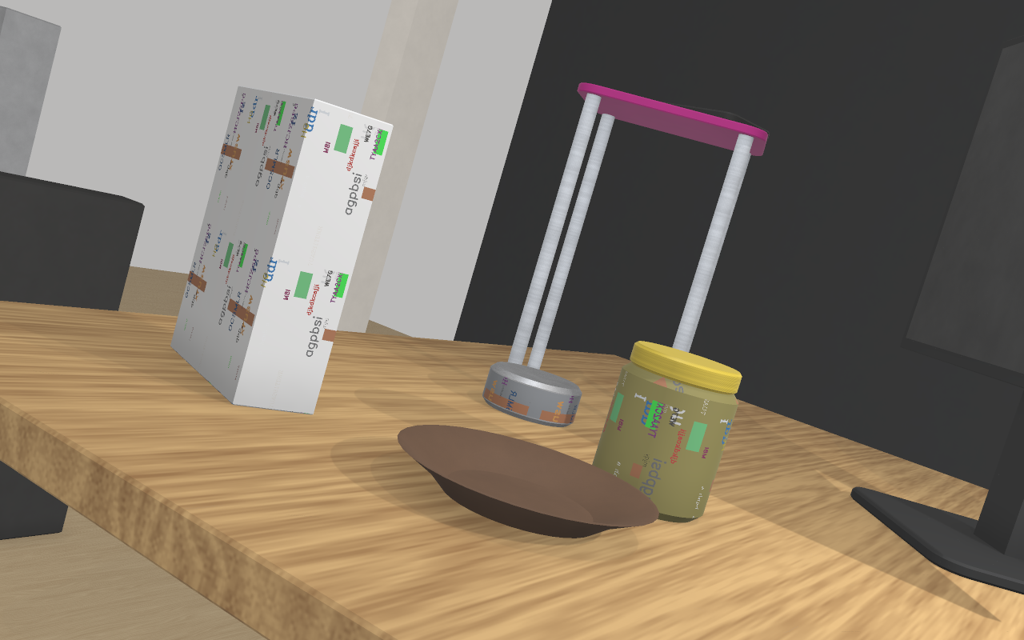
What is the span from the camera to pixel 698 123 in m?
0.921

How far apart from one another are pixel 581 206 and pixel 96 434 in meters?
0.638

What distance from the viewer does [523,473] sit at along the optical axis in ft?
2.151

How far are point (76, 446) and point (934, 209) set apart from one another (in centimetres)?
343.0

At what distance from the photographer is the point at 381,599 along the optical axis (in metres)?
0.411

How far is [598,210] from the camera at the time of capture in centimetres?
499.3

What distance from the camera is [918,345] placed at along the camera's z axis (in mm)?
1092

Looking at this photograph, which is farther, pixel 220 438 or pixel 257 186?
pixel 257 186

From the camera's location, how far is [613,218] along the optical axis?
192.45 inches

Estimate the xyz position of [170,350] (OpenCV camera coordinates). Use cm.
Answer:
(-25.0, 2.2, 73.9)

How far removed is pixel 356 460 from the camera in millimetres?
598

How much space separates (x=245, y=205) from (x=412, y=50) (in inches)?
104.01

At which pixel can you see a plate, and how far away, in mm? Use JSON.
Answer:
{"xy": [526, 482], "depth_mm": 644}

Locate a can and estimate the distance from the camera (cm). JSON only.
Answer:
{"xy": [531, 394], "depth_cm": 86.0}

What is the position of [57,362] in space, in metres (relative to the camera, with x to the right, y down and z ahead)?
(-0.278, 0.026, 0.617)

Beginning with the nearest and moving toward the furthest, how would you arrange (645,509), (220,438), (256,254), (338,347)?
1. (220,438)
2. (645,509)
3. (256,254)
4. (338,347)

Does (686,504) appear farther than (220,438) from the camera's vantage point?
Yes

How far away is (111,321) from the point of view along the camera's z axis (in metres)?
0.777

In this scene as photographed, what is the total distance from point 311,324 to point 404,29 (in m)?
2.691
